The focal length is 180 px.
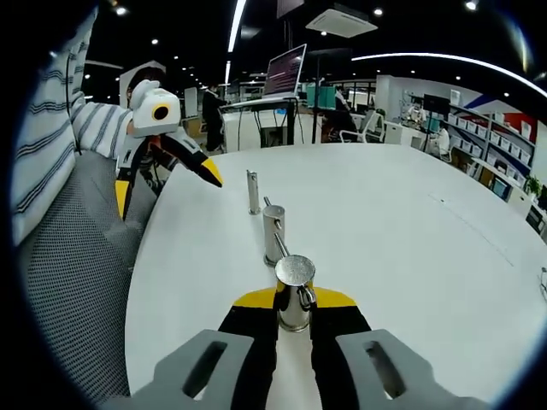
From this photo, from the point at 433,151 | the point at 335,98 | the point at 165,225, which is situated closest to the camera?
the point at 165,225

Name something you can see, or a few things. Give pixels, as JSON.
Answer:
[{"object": "end pin", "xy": [294, 290]}]

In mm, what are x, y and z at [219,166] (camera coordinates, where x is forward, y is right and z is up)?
(451, -174, 114)

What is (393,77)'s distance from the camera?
3.770 metres

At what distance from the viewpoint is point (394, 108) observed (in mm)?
4180

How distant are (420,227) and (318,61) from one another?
1820 millimetres

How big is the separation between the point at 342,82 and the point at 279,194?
20.787 feet

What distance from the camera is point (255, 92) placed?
4.778 meters

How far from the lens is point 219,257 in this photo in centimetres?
19.3

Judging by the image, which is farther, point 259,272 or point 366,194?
point 366,194

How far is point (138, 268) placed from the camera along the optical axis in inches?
6.41

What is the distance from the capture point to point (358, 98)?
4724mm

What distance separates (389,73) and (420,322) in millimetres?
6547

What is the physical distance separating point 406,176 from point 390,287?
0.392 metres

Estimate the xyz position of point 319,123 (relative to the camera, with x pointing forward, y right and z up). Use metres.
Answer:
(2.018, 0.422, 1.047)

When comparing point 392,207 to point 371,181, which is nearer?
point 392,207

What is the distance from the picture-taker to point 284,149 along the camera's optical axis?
22.44 inches

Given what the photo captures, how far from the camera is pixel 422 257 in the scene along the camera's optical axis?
18.1 cm
